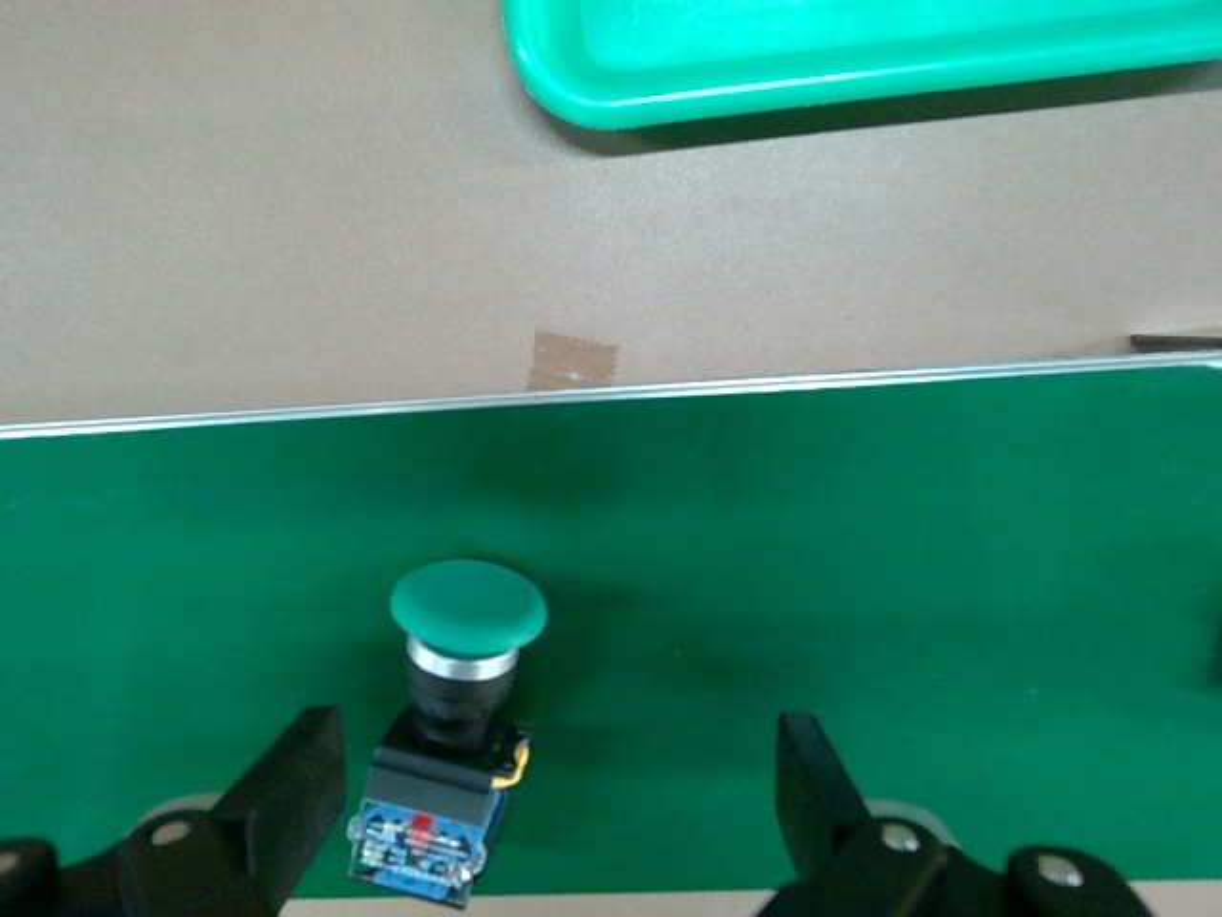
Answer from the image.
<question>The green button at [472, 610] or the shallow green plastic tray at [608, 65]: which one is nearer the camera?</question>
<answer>The green button sits closer.</answer>
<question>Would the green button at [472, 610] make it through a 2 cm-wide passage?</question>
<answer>nope</answer>
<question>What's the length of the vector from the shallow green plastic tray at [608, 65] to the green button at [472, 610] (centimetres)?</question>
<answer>Roughly 17.5 cm in a straight line.</answer>
